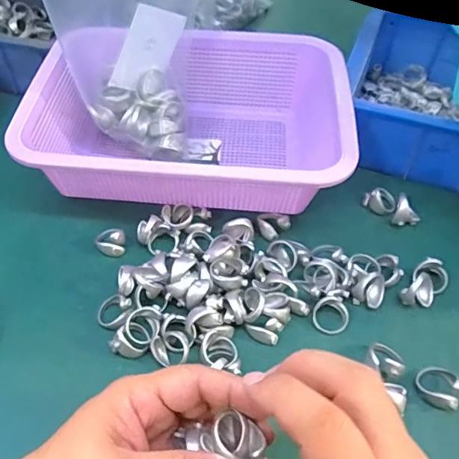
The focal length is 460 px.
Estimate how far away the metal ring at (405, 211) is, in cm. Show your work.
Edge pixels: (402, 192), (402, 226)
Physical size ≈ 2.8 cm
Apparent size = 226 − 192 = 34 px
Depth = focal length × physical size ÷ apparent size = 460 × 2.8 ÷ 34 = 37.9 cm
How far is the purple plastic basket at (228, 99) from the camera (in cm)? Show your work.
Edge pixels: (5, 130), (359, 156)
Physical size ≈ 31.8 cm
Apparent size = √((359 − 5)² + (156 − 130)²) = 355 px
Depth = focal length × physical size ÷ apparent size = 460 × 31.8 ÷ 355 = 41.2 cm
